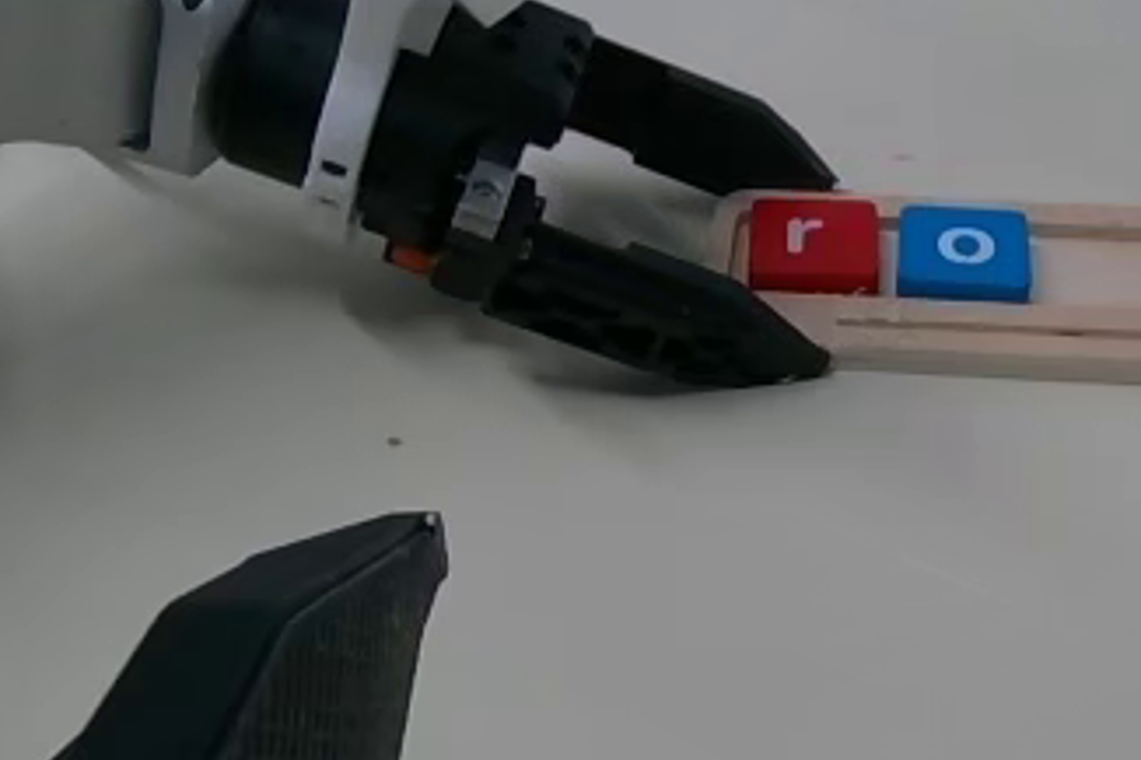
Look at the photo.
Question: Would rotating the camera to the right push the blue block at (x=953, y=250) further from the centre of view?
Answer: no

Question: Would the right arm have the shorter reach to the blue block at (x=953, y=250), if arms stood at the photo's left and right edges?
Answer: yes

